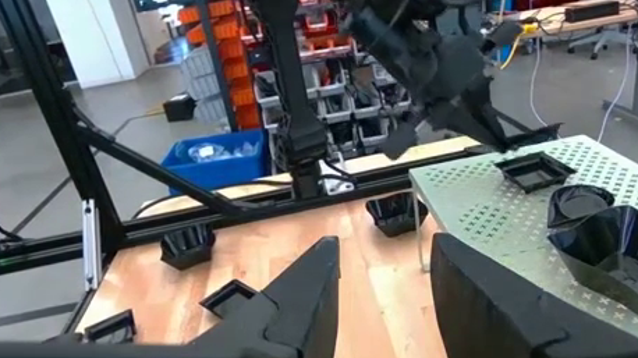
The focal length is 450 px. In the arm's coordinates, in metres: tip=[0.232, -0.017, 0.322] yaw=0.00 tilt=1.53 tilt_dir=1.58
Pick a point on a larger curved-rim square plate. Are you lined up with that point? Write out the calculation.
Larger curved-rim square plate: at (635, 250)
Going straight down, the gripper lands: below the picture
Gap right in the picture ≈ 0.196 m
Gap up in the picture ≈ 0.209 m
Picture right, in the arm's axes = (cos(yaw), sin(yaw)) = (cos(0.00), sin(0.00)) = (1.000, 0.000)
Picture up, in the arm's axes = (-sin(yaw), cos(yaw)) = (0.000, 1.000)
Move = gap right × picture right + gap up × picture up = 0.196 × (1.000, 0.000) + 0.209 × (0.000, 1.000) = (0.196, 0.209) m
New position = tip + move = (0.232, -0.017) + (0.196, 0.209) = (0.428, 0.192) m
Length of the move = √(0.196² + 0.209²) = 0.287 m
Lined up (within 0.02 m)? 0.287 ≥ 0.02, so no
